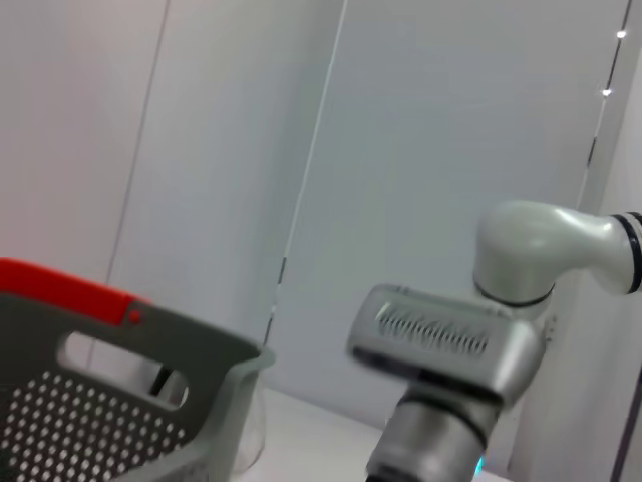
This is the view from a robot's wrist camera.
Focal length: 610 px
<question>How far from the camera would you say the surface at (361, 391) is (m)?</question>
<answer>0.891 m</answer>
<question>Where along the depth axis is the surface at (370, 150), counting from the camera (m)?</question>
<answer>0.899 m</answer>
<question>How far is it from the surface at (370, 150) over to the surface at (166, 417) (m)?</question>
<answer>0.576 m</answer>
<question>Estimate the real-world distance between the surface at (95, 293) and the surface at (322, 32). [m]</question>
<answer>0.623 m</answer>
